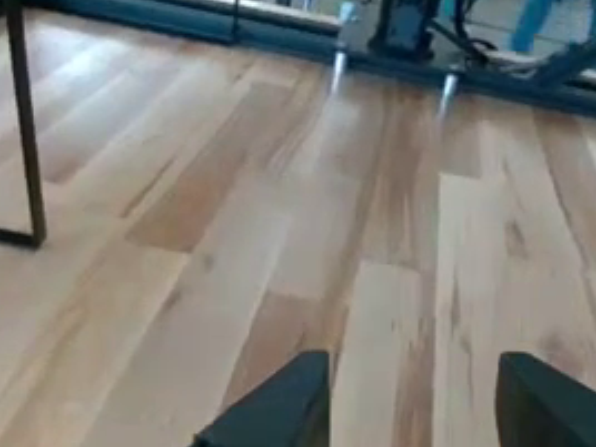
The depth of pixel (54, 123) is 512 millimeters.
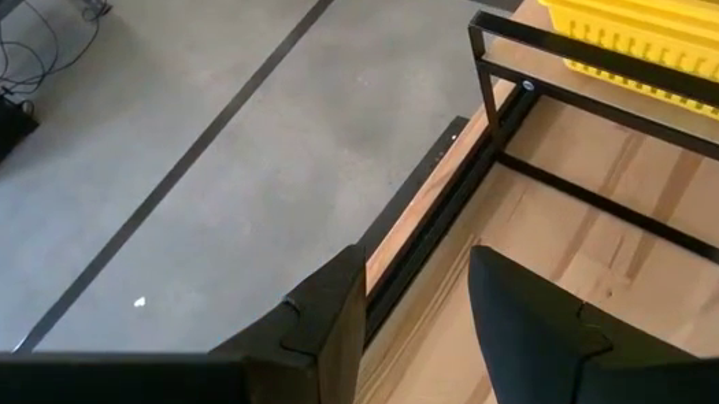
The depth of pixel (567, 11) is 200 millimeters.
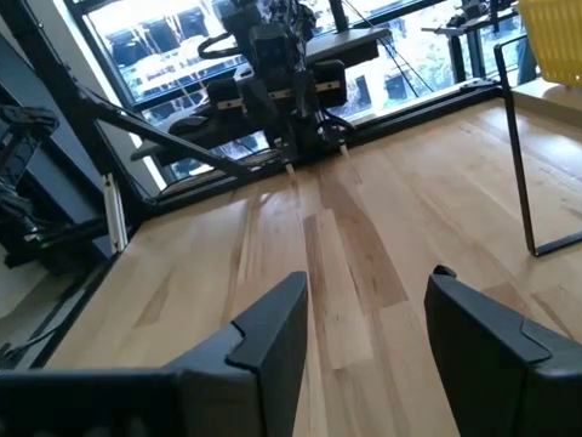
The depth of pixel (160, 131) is 743 millimeters.
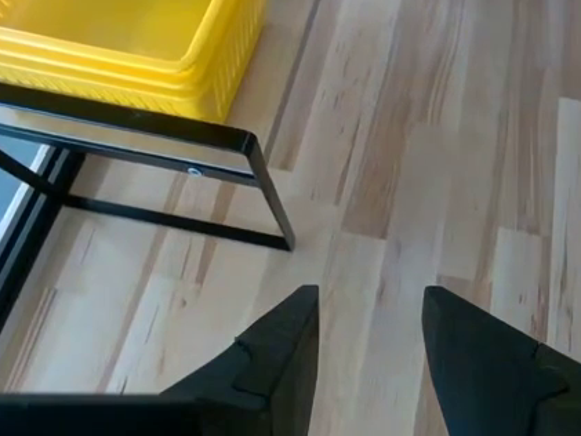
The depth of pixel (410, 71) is 424 millimeters.
